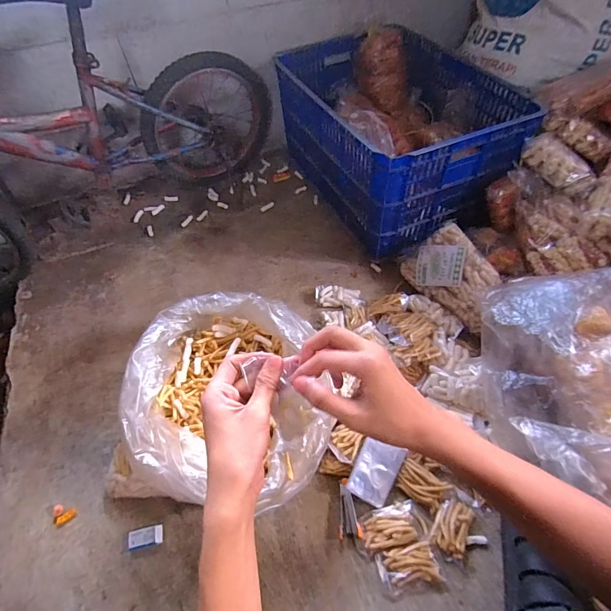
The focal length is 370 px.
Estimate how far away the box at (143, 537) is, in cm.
62.0
